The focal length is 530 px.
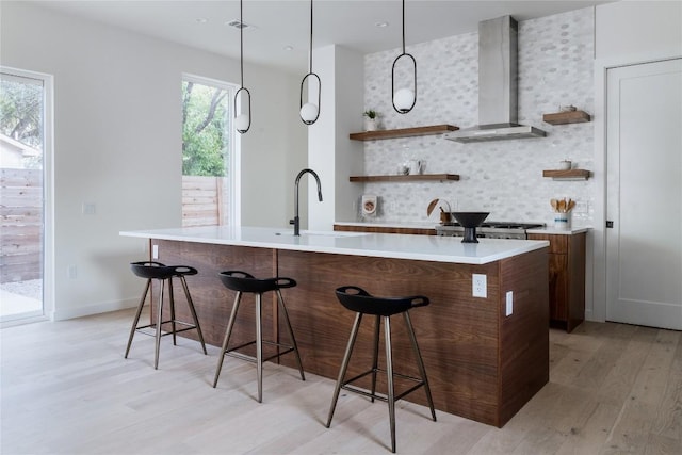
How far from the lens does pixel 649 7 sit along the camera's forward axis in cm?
439

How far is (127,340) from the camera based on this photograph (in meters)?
4.15

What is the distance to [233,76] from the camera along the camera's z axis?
642cm

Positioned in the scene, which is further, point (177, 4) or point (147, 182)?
point (147, 182)

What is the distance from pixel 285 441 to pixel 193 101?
4660 mm

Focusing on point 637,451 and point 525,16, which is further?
point 525,16

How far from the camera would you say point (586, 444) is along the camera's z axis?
7.82 feet

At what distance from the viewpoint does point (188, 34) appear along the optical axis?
546cm

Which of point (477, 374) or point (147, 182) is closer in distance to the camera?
point (477, 374)

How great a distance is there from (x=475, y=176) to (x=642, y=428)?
3227 mm

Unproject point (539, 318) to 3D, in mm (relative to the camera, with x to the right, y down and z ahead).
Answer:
(1154, 526, 3051)

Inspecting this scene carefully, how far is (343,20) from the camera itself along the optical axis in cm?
501

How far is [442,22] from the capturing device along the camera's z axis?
16.6ft

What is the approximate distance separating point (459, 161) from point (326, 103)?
1.61 meters

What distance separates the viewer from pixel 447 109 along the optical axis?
220 inches

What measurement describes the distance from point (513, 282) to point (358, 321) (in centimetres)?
82

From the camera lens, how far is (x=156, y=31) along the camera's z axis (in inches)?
211

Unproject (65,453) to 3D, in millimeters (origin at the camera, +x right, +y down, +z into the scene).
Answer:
(-1220, 1001, 2328)

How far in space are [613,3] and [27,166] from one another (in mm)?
5358

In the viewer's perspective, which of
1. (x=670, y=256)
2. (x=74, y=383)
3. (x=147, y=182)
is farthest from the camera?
(x=147, y=182)

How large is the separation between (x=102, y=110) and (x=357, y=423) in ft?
13.4

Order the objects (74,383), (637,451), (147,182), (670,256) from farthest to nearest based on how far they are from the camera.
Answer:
(147,182) → (670,256) → (74,383) → (637,451)

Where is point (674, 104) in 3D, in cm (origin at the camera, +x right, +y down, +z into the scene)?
(275, -101, 434)
